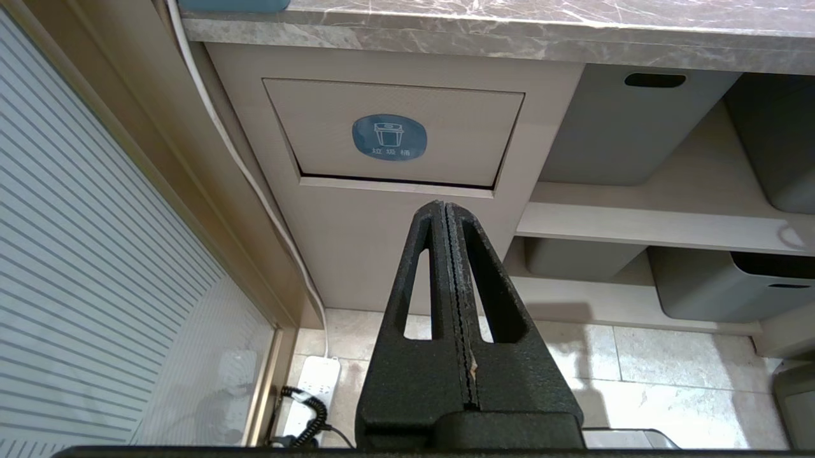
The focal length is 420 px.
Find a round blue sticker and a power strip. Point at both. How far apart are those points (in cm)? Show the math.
Round blue sticker: at (389, 135), depth ≈ 56.0 cm
Power strip: at (321, 367), depth ≈ 104.5 cm
Offset across the image ≈ 50.3 cm
Depth offset = 104.5 - 56.0 = 48.5 cm
Total distance = √(offset across the image² + depth offset²) = √(50.3² + 48.5²) = 69.9 cm
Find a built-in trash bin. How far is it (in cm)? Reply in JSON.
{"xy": [726, 287], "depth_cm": 88.1}
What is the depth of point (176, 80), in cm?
43.3
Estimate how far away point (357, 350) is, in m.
1.100
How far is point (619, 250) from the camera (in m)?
0.969
